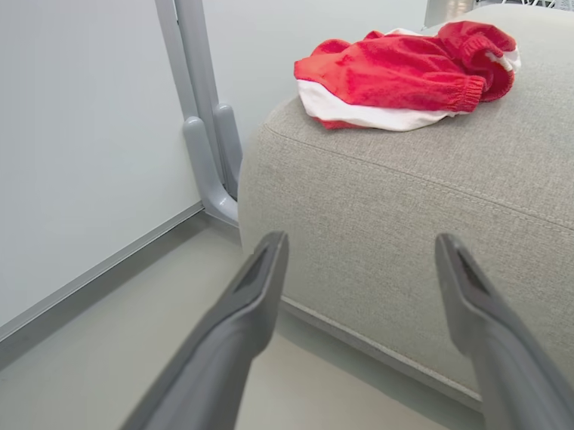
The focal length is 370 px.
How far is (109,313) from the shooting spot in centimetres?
64.9

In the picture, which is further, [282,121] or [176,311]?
[176,311]

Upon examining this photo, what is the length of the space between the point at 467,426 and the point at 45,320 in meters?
0.679

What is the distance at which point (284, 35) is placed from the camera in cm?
77.9

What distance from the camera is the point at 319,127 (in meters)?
0.397

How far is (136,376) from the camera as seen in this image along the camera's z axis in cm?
54.8

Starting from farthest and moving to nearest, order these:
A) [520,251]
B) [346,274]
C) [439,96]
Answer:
[346,274] > [439,96] > [520,251]

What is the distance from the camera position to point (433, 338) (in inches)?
13.92

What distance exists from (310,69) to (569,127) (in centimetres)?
26.8

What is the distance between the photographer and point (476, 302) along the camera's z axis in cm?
8.0

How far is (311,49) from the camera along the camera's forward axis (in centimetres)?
85.5

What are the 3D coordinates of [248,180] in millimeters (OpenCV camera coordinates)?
(-42, -40, 448)

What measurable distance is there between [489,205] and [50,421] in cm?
60.5

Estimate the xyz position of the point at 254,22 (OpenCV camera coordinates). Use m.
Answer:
(-0.054, -0.354, 0.716)

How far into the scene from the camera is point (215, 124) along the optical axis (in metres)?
0.724

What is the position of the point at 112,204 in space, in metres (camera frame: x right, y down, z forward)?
(-0.269, -0.015, 0.626)

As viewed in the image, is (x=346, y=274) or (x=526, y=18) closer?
(x=346, y=274)

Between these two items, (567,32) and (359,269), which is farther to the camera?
(567,32)

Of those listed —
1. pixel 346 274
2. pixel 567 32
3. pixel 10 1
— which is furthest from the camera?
pixel 567 32

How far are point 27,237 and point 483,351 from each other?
2.016 ft

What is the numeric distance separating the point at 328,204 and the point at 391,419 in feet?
1.047

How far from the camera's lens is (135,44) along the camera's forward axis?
22.66 inches

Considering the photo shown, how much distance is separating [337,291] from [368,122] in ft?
0.619
